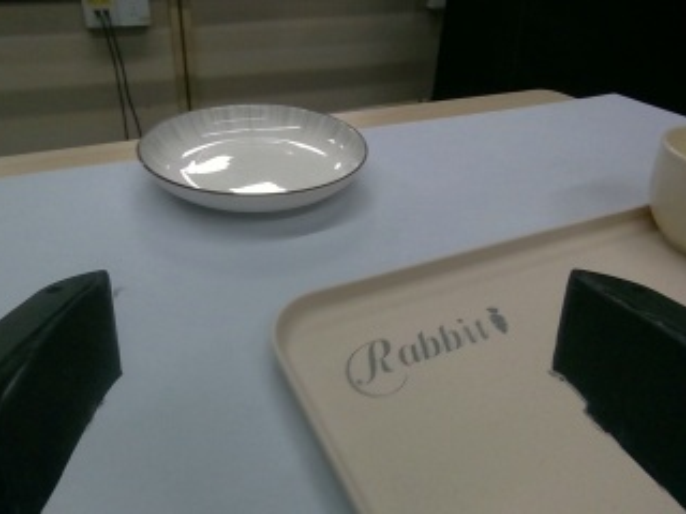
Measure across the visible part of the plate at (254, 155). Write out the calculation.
Real span ≈ 17.3 cm
Edges: (140, 158), (365, 158)
Span in the image = 365 − 140 = 225 px
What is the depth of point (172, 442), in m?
0.197
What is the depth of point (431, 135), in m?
0.473
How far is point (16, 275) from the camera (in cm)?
28.4
